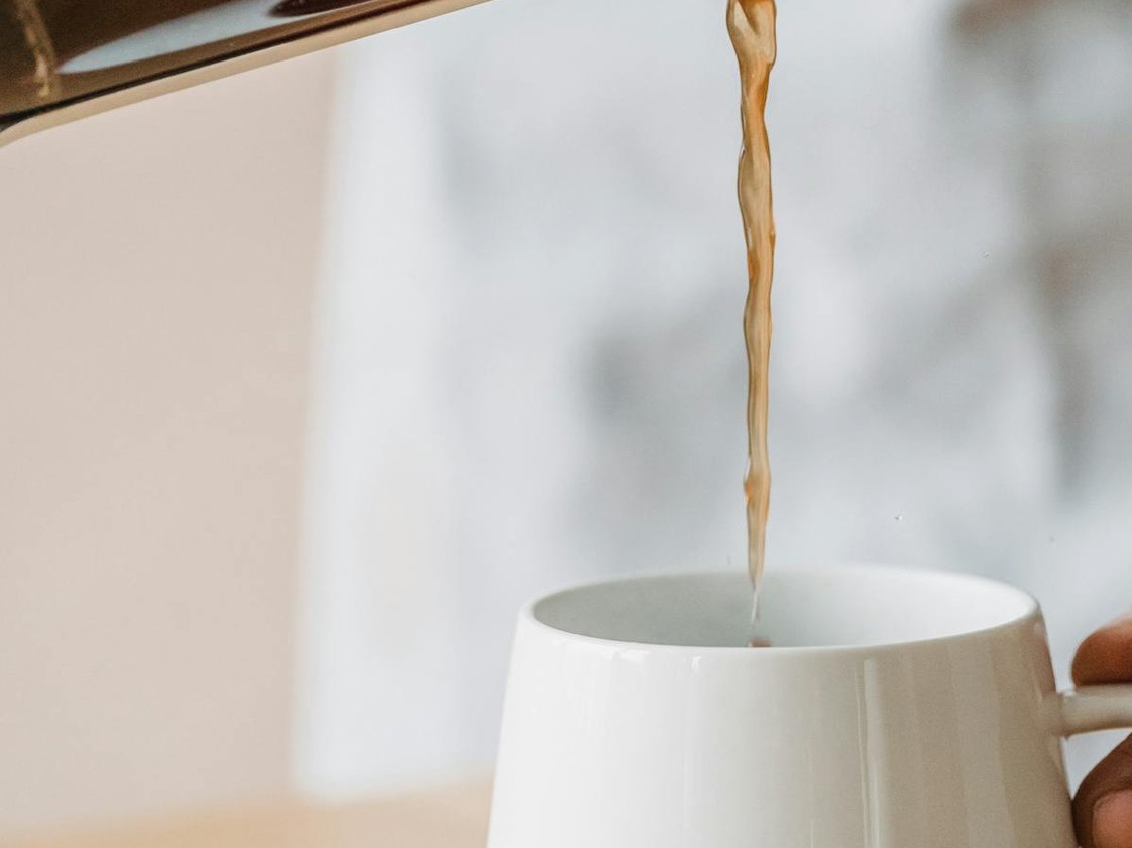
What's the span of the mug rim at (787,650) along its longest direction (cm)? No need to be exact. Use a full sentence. The longest side of the mug rim at (787,650) is approximately 8 cm.
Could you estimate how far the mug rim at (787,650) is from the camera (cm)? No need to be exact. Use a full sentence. The mug rim at (787,650) sits 66 cm from the camera.
